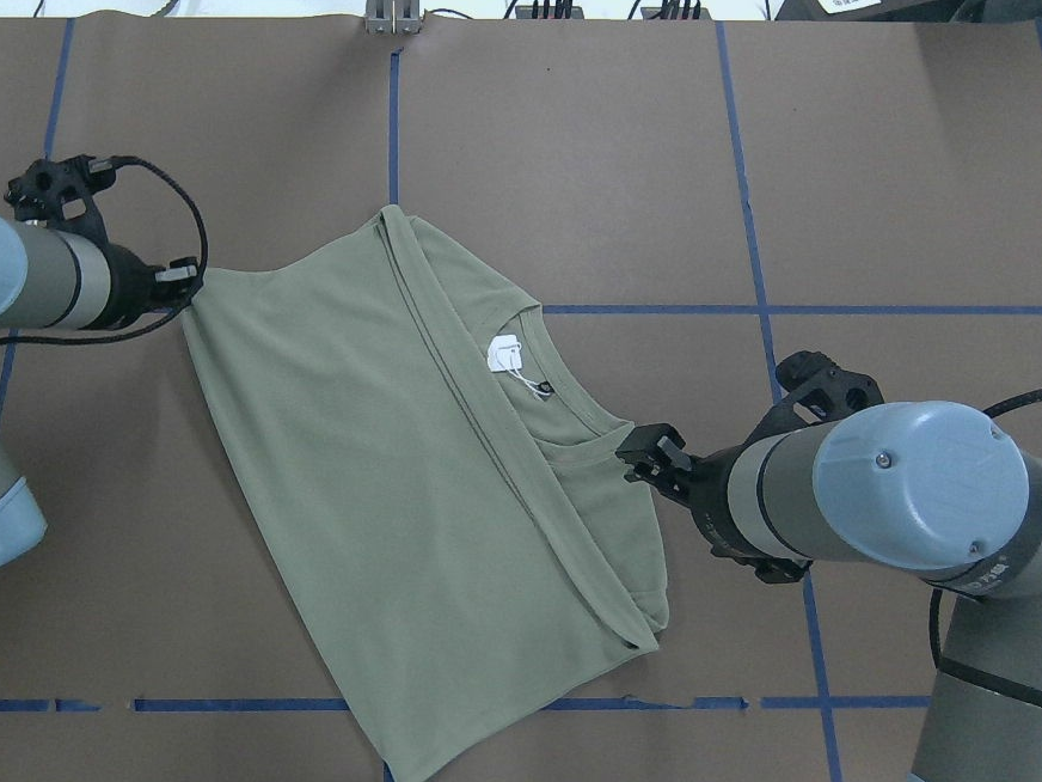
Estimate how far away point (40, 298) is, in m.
0.56
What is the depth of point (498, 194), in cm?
95.1
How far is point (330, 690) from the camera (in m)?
0.76
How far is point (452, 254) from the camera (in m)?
0.92
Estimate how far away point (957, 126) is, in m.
0.99
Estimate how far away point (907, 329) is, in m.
0.90
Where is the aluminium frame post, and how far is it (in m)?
(392, 6), 0.991 m
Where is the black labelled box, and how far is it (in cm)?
(832, 0), 109.8 cm
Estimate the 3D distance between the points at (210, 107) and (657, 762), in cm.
84.6
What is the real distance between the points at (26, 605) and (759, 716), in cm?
68.6
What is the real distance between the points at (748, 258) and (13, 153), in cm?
84.8
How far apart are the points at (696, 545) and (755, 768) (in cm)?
20.1
